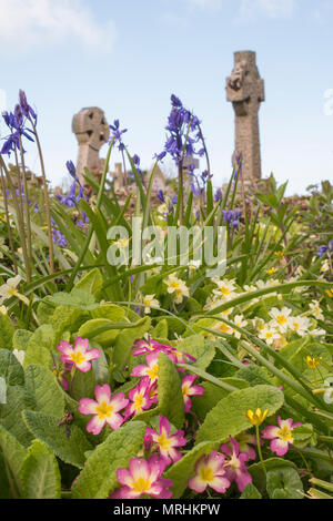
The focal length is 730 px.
The camera sees the green leaf located at (x=236, y=411) at a depth of 56.0cm.
The distance of the flower stem located at (x=260, y=450) from the bluebell flower located at (x=180, y=132) is about 49.5cm.
The flower stem located at (x=260, y=450) lies at roughly 54.6cm from the camera.
Pixel (x=41, y=355) appears at a camera distance of 62.5cm.
The distance from the camera to the tall flower stalk located at (x=46, y=191) is 81.1cm.
Between the bluebell flower located at (x=180, y=132) and pixel (x=4, y=329), the one more in the foreground is pixel (x=4, y=329).
The depth of pixel (x=69, y=416) is 57.9cm.
Pixel (x=173, y=396) has a depth from the camera of 56.7cm.
